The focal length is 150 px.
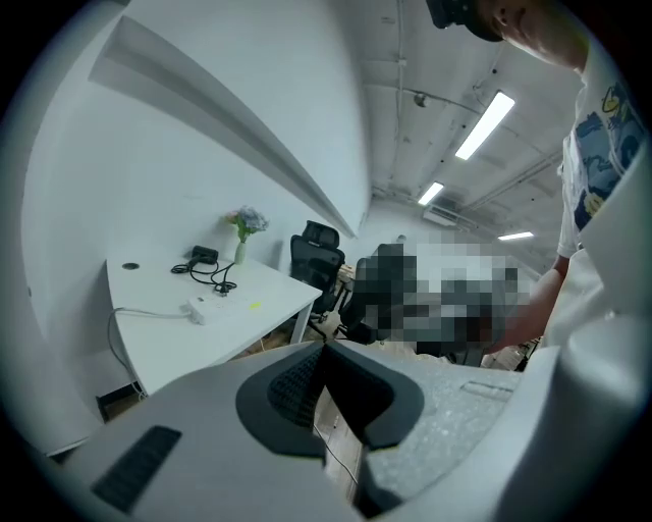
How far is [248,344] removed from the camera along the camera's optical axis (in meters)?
0.325

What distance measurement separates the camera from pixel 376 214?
5.092 meters

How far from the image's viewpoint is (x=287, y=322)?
1.708 meters

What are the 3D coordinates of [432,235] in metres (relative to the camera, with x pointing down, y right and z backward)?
(-0.867, 3.628, -4.587)

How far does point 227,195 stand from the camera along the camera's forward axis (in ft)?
2.412

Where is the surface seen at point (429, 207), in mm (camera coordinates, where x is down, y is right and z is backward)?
(-1685, 3291, -4206)

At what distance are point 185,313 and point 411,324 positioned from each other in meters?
0.484

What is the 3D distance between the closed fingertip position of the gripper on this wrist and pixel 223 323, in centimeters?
37.2

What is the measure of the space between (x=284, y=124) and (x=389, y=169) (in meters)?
3.620

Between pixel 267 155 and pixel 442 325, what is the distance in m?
1.184

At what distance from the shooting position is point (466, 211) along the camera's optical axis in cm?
358.4

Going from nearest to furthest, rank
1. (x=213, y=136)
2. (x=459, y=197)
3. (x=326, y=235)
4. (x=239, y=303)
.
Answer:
(x=239, y=303) → (x=213, y=136) → (x=326, y=235) → (x=459, y=197)

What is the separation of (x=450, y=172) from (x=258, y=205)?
4.049 meters

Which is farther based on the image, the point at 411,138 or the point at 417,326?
the point at 411,138

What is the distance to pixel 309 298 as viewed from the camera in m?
0.707

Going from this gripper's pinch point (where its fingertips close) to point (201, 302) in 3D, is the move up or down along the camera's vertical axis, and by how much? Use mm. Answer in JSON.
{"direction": "down", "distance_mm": 58}

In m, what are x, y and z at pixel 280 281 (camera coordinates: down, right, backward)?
(0.115, -0.240, -0.798)

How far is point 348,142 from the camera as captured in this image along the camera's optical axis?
1683 millimetres

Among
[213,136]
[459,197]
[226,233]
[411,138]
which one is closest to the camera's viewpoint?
[213,136]

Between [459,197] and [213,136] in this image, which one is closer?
[213,136]

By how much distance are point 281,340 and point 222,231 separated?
3.815 feet

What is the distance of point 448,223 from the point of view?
418.7 cm

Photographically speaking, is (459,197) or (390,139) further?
(459,197)

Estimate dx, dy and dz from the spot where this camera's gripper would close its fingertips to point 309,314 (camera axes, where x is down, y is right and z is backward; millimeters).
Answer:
(272, -107, -782)

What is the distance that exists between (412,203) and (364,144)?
342.4cm

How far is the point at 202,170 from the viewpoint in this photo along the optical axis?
0.546 metres

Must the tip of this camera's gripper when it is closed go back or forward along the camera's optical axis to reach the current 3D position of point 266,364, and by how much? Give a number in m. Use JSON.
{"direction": "back", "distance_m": 0.046}
